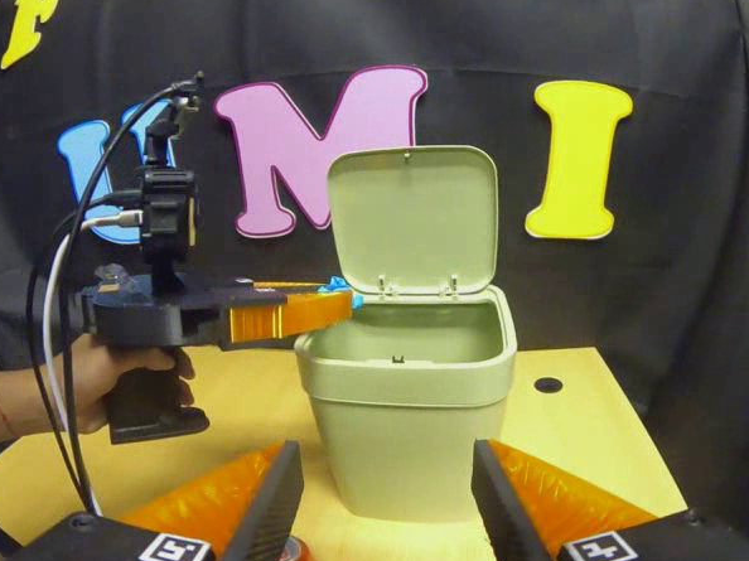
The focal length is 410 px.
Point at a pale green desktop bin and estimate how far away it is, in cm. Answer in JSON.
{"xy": [389, 395], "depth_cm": 33.2}
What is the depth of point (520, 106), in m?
0.55
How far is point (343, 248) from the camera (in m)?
0.50
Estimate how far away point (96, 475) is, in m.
0.46
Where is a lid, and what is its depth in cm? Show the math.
Location: (411, 193)
Edges: (332, 224), (497, 218)
Size in pixels = √((497 − 332)² + (224 − 218)²) = 165 px
Real size ≈ 19.3 cm
Depth = focal length × real size ÷ size in pixels = 410 × 19.3 ÷ 165 = 48.0 cm
